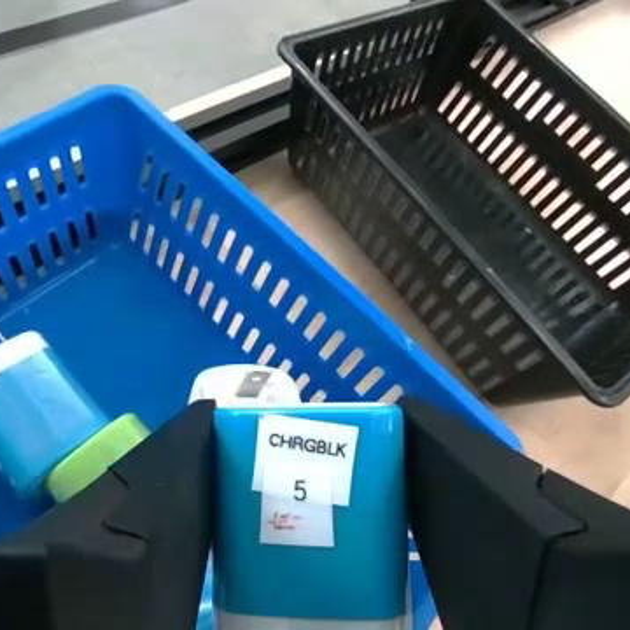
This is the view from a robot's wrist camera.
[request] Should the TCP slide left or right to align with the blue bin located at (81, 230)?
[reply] Left
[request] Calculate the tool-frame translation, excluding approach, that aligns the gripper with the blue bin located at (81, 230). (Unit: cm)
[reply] 6.7 centimetres to the left and 2.1 centimetres up
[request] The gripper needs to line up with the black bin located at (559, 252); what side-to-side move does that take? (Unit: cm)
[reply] 11.8 centimetres to the right
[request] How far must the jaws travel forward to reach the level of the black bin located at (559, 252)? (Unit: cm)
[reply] ~14.1 centimetres
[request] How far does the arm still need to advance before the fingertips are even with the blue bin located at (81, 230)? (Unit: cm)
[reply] ~8.2 centimetres
